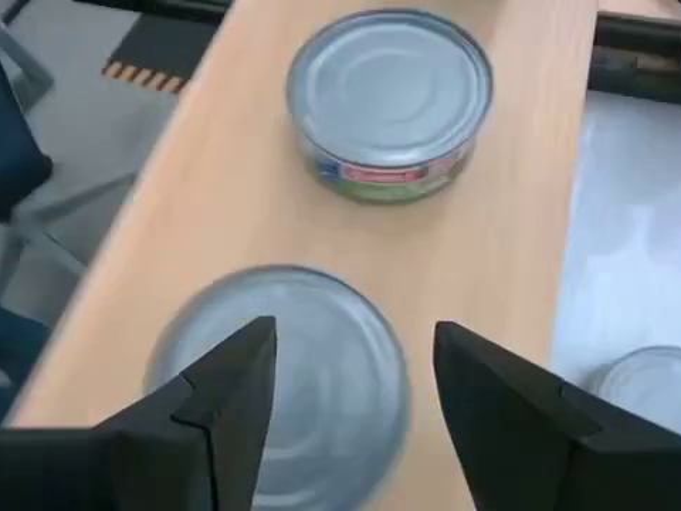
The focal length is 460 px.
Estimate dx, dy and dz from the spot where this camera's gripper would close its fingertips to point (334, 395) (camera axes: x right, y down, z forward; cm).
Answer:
(-0.7, 2.5, 3.5)

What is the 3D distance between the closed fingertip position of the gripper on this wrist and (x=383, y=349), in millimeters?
45

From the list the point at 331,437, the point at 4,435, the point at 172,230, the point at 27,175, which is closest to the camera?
the point at 4,435

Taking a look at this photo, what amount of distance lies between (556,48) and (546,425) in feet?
0.758

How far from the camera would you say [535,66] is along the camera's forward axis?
23.5 cm

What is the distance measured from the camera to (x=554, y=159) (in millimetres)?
214

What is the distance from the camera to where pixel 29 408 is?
180 millimetres

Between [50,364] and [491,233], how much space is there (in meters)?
0.197

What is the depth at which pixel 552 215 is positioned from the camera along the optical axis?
20.3 cm

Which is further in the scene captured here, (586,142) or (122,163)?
(122,163)

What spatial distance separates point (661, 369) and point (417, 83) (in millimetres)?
238

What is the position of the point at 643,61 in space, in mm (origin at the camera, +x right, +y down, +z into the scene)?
(254, -163, 397)

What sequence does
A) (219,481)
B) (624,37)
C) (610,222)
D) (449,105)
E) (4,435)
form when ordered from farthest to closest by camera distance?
1. (624,37)
2. (610,222)
3. (449,105)
4. (219,481)
5. (4,435)

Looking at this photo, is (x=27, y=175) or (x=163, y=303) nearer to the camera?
(x=163, y=303)

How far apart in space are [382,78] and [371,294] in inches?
3.42

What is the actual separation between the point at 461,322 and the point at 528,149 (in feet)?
0.296

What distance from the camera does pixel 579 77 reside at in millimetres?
231

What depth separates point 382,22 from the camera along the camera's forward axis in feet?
0.624

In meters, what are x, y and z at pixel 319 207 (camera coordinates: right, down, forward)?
(-0.010, -0.022, 0.211)

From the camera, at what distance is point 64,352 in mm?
188

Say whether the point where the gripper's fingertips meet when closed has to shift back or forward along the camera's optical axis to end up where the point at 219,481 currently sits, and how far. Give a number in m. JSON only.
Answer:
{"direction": "back", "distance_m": 0.048}

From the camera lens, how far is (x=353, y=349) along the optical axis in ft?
0.493

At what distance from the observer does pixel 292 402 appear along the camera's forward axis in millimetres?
142

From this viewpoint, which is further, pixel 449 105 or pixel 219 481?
pixel 449 105

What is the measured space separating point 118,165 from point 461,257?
1.448 m

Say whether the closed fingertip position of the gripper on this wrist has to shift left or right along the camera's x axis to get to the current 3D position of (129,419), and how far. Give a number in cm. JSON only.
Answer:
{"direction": "left", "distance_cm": 3.2}

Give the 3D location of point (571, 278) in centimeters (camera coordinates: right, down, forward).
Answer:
(17.1, 1.7, 34.9)
